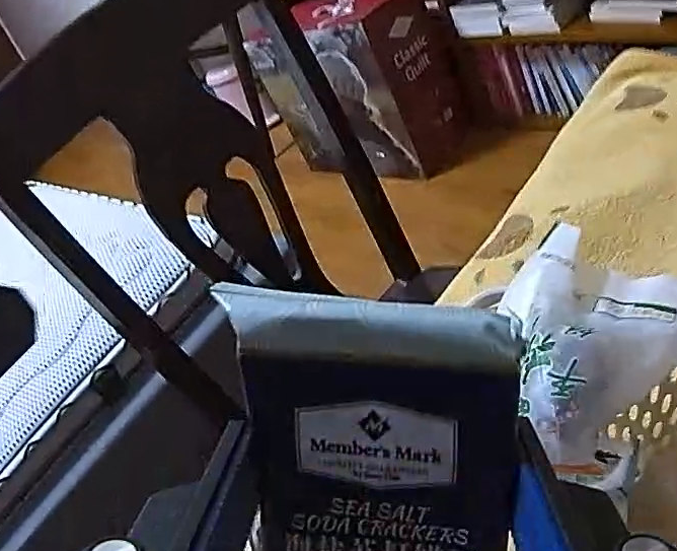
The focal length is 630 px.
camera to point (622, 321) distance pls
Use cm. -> 20.6 cm
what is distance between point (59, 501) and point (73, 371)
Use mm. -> 264 mm
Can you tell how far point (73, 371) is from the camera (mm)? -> 1165 mm
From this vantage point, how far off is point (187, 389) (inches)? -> 26.6 in
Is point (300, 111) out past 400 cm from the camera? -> No
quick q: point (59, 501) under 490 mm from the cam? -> No
